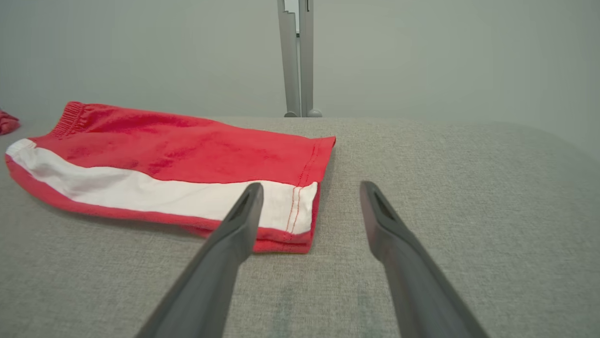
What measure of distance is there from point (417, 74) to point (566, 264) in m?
0.519

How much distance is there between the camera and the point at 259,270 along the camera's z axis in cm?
16.6

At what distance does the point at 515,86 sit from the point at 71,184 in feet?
2.769

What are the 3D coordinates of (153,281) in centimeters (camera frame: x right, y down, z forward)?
(-10.0, 7.7, 16.1)

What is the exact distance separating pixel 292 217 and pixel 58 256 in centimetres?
18.4

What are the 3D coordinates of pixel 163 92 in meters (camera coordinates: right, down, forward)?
(-0.378, -0.211, 0.662)

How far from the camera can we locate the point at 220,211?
0.172 meters

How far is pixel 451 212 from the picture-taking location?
0.668 ft

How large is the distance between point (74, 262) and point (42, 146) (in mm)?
135

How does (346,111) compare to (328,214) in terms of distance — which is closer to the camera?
(328,214)

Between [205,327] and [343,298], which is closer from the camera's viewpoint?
[205,327]

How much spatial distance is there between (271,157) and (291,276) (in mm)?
103

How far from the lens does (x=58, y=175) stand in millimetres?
203

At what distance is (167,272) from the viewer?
6.52 inches

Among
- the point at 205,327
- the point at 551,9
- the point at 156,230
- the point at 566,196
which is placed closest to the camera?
the point at 205,327

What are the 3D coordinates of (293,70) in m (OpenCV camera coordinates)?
(-0.015, -0.246, 0.600)

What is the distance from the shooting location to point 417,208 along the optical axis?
207 millimetres

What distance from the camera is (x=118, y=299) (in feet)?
0.500

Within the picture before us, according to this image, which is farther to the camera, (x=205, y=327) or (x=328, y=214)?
(x=328, y=214)

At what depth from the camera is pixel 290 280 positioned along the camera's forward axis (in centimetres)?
16.0

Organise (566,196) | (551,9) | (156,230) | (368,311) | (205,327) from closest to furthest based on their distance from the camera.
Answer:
1. (205,327)
2. (368,311)
3. (156,230)
4. (566,196)
5. (551,9)

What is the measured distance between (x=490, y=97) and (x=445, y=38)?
20.2cm

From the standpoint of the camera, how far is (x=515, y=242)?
0.588 ft
